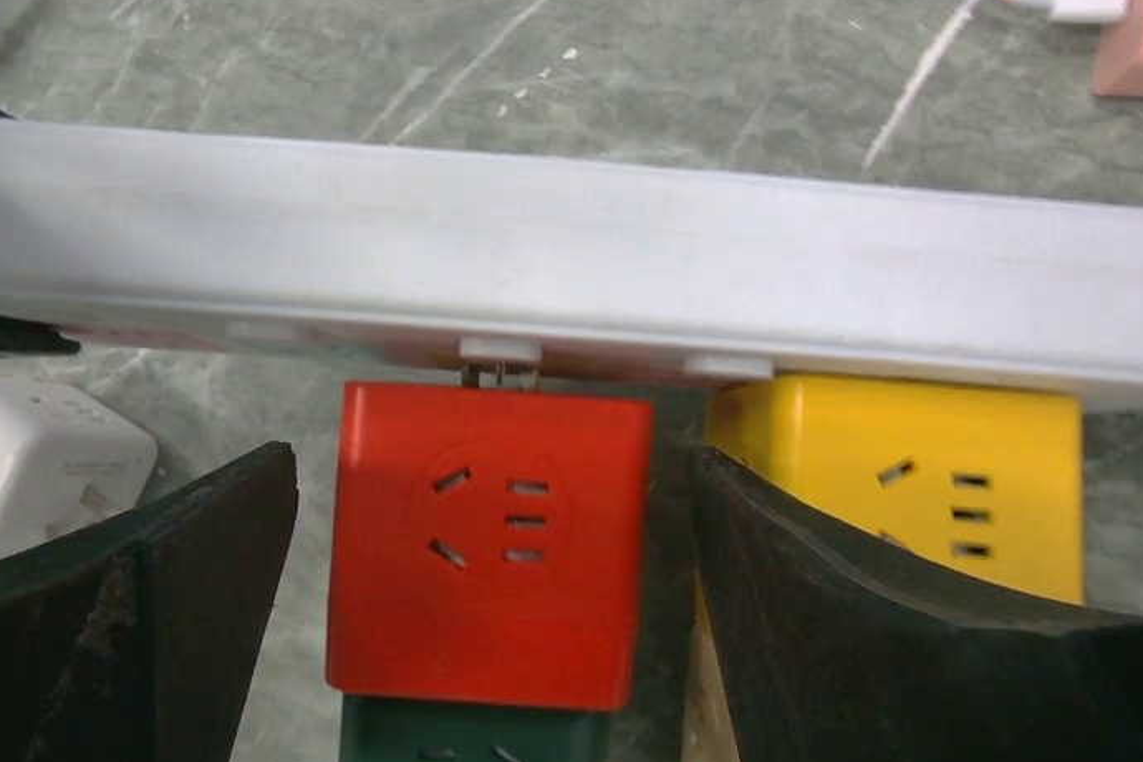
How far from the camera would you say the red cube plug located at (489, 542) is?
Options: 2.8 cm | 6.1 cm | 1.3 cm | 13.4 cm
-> 13.4 cm
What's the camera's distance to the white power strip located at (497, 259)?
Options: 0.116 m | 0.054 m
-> 0.116 m
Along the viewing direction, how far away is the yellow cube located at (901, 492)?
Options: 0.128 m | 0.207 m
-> 0.128 m
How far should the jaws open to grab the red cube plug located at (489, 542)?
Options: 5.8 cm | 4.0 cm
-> 5.8 cm
